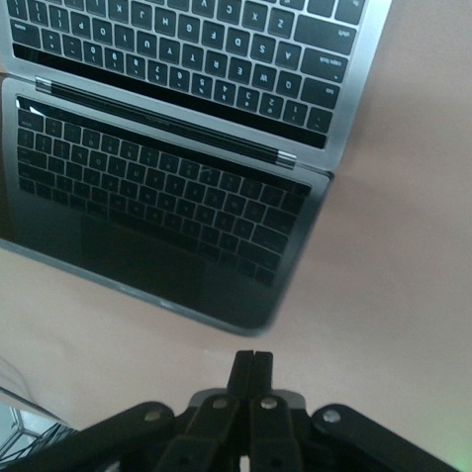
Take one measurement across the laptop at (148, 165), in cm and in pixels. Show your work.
Actual span: about 23.4 cm
Opposite edges: (3, 165), (336, 165)
Apparent span = 336 - 3 = 333 px
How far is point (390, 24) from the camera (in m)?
0.25
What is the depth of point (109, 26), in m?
0.28
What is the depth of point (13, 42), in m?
0.31
